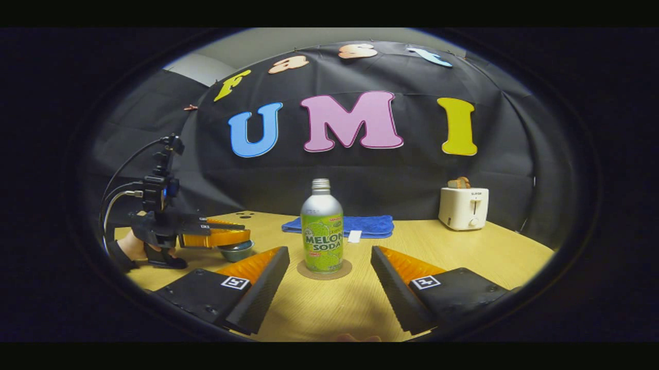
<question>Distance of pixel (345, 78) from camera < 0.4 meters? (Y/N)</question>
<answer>N.</answer>
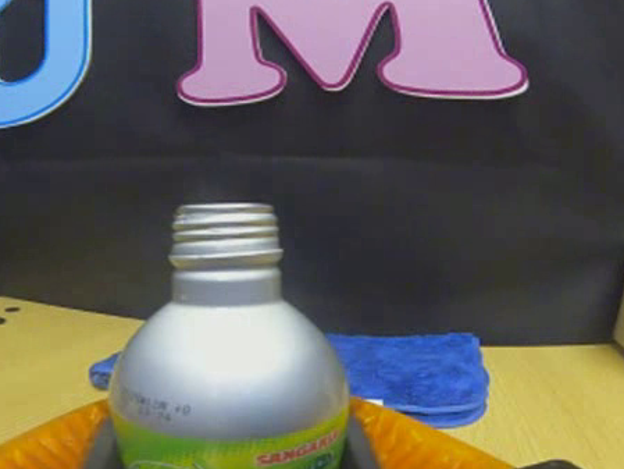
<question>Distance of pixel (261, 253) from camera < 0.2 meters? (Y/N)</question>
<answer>Y.</answer>
